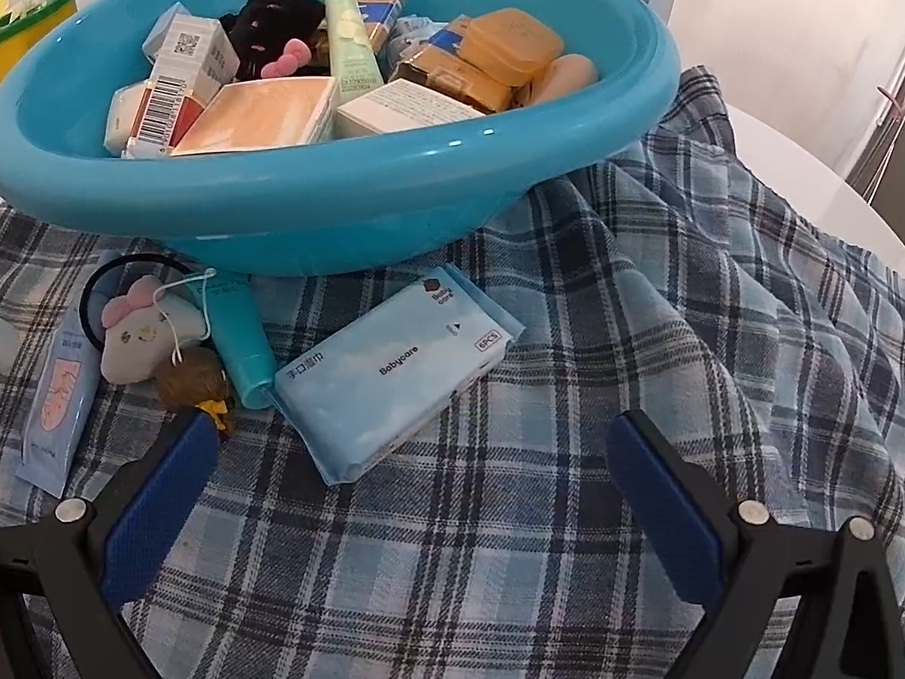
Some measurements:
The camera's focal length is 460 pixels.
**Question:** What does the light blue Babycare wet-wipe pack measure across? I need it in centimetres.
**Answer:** Around 4.2 cm

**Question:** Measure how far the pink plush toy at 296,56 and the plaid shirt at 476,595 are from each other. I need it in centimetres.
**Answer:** Around 28.1 cm

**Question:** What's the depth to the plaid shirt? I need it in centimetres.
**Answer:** Around 12.0 cm

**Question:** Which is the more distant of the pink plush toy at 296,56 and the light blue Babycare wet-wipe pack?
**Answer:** The pink plush toy

